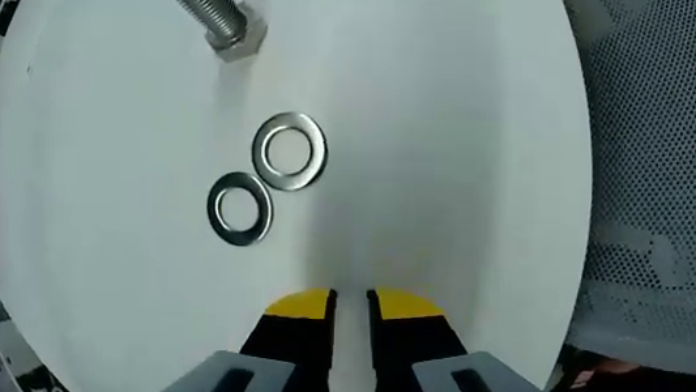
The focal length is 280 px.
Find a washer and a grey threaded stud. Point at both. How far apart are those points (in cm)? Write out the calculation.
Washer: at (280, 180), depth ≈ 13.3 cm
Grey threaded stud: at (235, 30), depth ≈ 12.3 cm
Gap in the image plane ≈ 8.1 cm
Depth gap = 13.3 − 12.3 = 1.0 cm
Distance = √(gap in the image plane² + depth gap²) = √(8.1² + 1.0²) = 8.2 cm
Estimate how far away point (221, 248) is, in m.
0.133
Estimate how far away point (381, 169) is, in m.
0.132
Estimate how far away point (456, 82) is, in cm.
13.2
